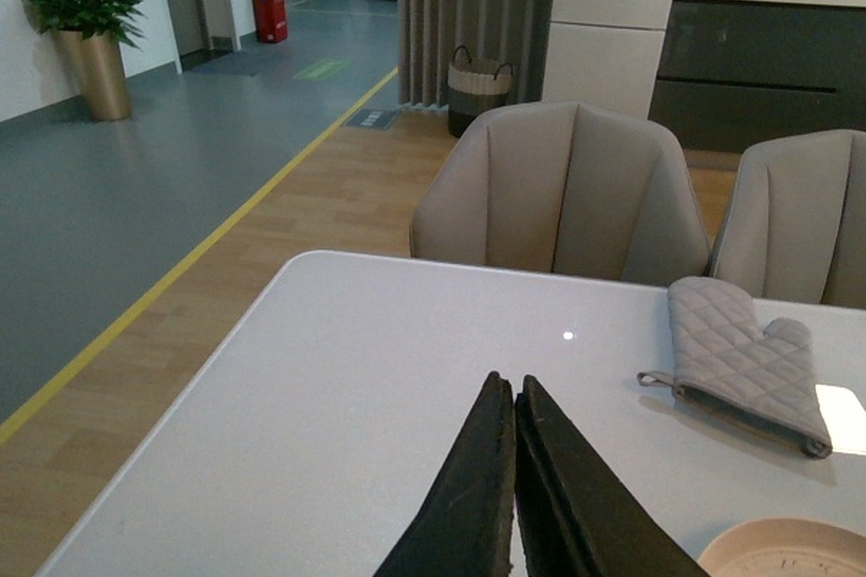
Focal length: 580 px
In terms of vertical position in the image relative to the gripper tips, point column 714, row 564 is further down.
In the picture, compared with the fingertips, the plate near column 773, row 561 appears lower.
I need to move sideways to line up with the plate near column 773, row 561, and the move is 232 mm to the right.
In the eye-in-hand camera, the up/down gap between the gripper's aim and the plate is 338 mm down.
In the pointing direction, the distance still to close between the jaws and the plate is 186 mm.
